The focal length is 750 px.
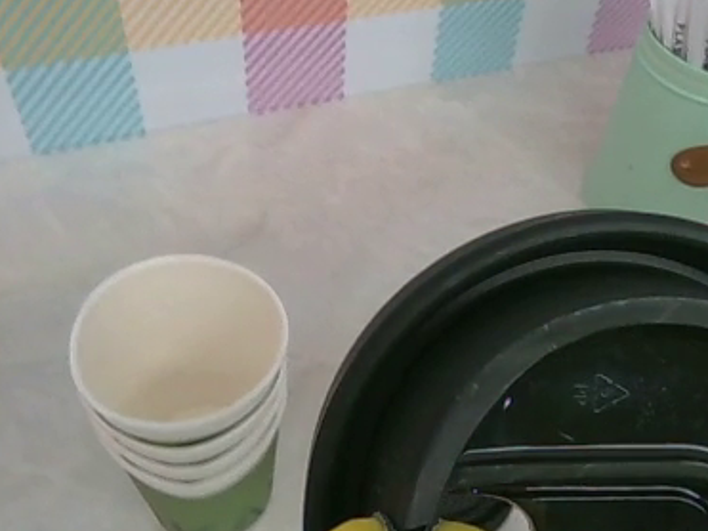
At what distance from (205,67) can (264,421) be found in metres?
0.376

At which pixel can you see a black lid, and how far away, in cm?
[647, 457], 10.0 cm

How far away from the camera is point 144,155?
619mm

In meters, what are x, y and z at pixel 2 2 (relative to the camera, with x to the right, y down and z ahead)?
(-0.235, -0.176, 0.523)

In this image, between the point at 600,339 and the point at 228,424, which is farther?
the point at 228,424

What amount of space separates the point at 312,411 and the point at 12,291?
0.224 metres

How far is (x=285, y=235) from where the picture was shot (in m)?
0.568

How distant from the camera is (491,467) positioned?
9.7 centimetres

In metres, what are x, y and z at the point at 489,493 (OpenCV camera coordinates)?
(0.018, 0.031, 0.099)

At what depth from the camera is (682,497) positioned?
0.104 meters

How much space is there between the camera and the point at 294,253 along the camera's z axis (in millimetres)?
558

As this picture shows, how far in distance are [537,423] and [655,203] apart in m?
0.498

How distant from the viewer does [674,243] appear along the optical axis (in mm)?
102

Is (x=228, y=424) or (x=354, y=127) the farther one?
(x=354, y=127)

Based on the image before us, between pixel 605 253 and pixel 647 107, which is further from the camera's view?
pixel 647 107

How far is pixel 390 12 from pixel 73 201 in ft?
0.981

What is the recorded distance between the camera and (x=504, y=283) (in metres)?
0.100

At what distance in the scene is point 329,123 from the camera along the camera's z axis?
0.659m
